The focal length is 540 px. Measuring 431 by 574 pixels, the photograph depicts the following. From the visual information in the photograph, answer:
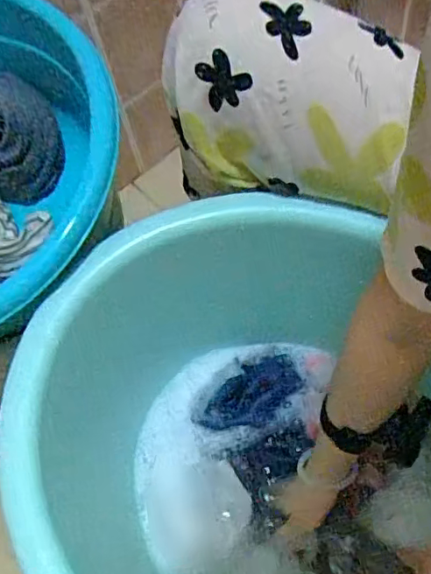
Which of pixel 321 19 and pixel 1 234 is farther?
pixel 1 234

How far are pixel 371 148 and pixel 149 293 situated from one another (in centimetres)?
24.1

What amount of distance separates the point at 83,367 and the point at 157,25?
1.807 feet

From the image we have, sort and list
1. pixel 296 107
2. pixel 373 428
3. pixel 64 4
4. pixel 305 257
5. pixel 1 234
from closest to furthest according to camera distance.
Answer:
pixel 296 107 < pixel 373 428 < pixel 305 257 < pixel 1 234 < pixel 64 4

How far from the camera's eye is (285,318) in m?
0.61

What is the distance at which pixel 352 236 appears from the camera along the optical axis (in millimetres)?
500

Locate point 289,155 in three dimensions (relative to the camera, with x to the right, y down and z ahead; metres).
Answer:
(0.063, -0.102, 0.456)

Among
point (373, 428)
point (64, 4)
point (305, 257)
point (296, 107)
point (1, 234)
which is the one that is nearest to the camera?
point (296, 107)

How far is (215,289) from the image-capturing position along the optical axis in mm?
564

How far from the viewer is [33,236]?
22.70 inches

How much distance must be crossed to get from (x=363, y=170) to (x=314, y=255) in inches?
4.58

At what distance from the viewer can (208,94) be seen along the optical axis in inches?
17.52

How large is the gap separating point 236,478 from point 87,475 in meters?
0.16

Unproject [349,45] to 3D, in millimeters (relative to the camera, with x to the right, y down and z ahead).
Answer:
(105, -177, 432)

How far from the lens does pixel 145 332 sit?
56.5cm

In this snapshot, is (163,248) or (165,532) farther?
(165,532)

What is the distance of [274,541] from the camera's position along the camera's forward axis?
55.3 centimetres

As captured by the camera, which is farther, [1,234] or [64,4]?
[64,4]

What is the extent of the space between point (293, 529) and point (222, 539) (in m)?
0.08

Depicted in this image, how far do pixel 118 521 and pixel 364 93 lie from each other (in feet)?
1.55

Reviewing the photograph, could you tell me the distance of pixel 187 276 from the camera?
1.769 feet

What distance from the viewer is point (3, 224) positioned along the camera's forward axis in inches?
23.70

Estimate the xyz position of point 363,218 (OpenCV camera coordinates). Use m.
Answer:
(0.133, -0.057, 0.478)
